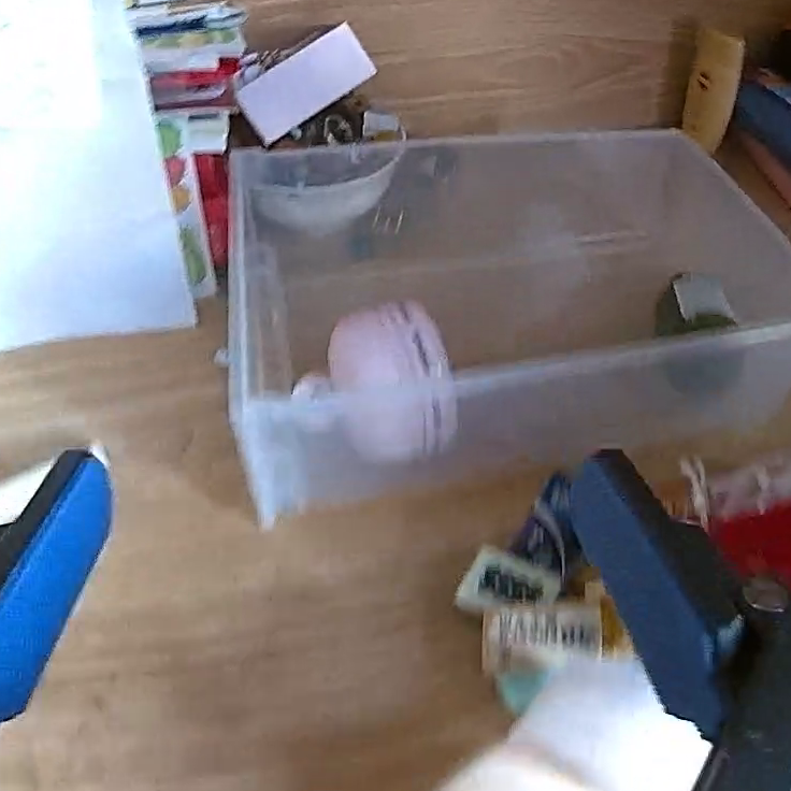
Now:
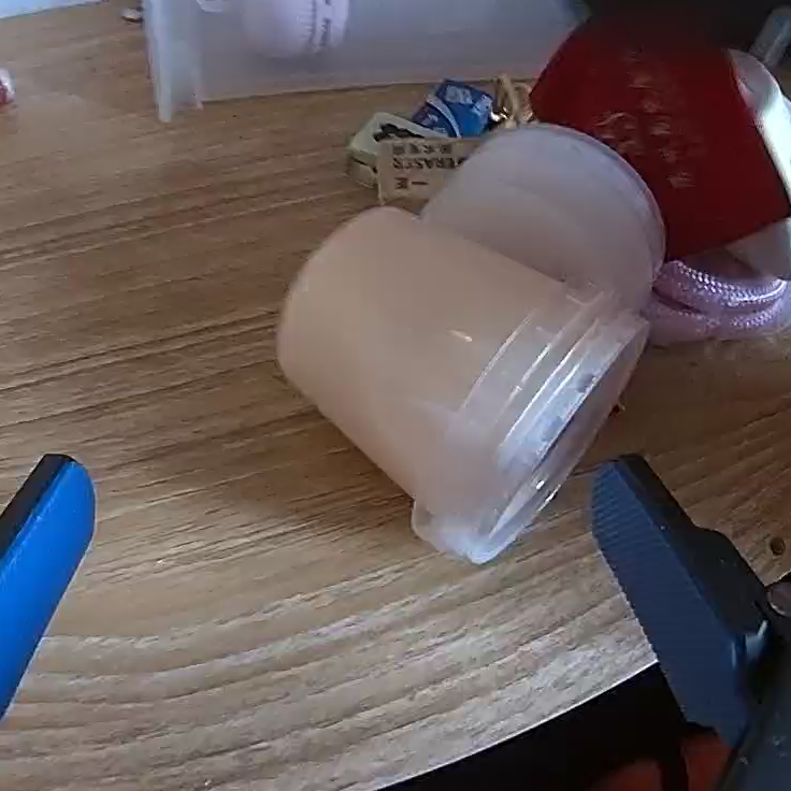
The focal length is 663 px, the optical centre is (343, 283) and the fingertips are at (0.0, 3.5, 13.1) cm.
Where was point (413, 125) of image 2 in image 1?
[517, 560]
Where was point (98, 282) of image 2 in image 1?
[211, 719]
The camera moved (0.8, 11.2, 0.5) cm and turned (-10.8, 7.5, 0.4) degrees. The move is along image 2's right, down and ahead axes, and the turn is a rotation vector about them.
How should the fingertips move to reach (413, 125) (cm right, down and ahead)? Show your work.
In image 1: (517, 560)
Lens distortion: too large to triangulate
Estimated depth: about 23.5 cm
Right of the camera = (x - centre x) * depth / focal length = (413 - 343) * 23.5 / 663 = 2.5 cm
Down from the camera = (y - centre y) * depth / focal length = (125 - 283) * 23.5 / 663 = -5.6 cm
Offset = (right, down, depth) - fingertips = (2.5, -5.6, 23.5) - (0.0, 3.5, 13.1) = (2.5, -9.1, 10.4) cm
Is that point where the fingertips would close? no
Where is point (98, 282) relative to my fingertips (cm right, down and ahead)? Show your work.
In image 1: (211, 719)
Lens distortion: too large to triangulate
Estimated depth: about 19.9 cm
Right of the camera: about -7.7 cm
Down from the camera: about 0.0 cm
Offset = (right, down, depth) - fingertips = (-7.7, 0.0, 19.9) - (0.0, 3.5, 13.1) = (-7.7, -3.5, 6.8) cm
Is that point where the fingertips would close? no
